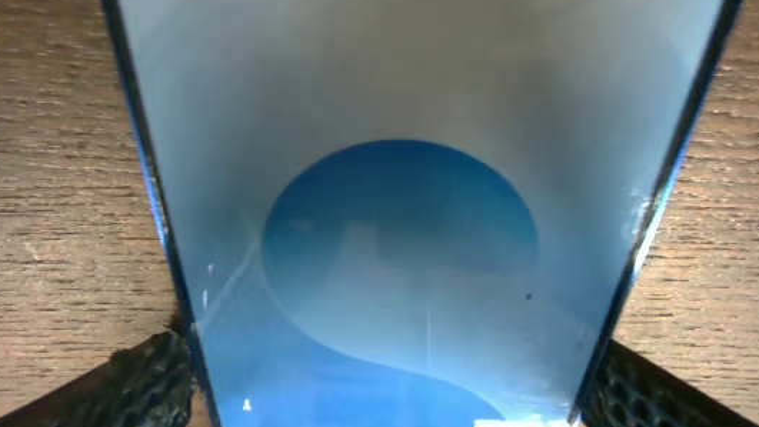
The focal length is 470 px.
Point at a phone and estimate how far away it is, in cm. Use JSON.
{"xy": [415, 99], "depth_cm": 6.8}
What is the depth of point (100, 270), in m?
0.087
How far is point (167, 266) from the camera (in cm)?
8.6
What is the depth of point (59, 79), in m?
0.069
